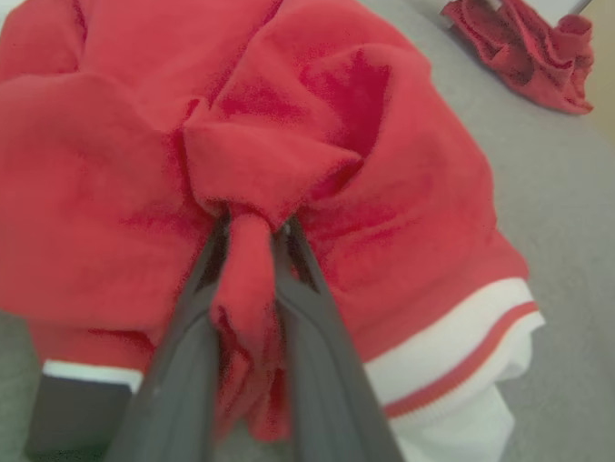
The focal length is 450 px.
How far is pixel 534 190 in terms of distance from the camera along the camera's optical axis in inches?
11.67

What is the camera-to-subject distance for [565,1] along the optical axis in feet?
3.393

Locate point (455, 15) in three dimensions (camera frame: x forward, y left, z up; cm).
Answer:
(40.0, -13.2, 19.2)

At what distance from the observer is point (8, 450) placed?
3.58 inches

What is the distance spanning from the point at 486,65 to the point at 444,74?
86 mm

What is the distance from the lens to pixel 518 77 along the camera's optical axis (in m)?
0.385

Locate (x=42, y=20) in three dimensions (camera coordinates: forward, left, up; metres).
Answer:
(0.143, 0.095, 0.076)

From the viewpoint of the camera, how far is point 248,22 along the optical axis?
0.146 meters

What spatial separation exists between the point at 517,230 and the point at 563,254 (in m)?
0.038

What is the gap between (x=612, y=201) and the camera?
14.21 inches

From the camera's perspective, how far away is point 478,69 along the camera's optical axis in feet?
1.254

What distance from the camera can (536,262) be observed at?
250mm

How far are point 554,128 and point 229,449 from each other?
37.7 cm

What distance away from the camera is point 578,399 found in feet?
0.698

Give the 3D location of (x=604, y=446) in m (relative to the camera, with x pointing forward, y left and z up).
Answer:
(0.206, -0.129, -0.094)
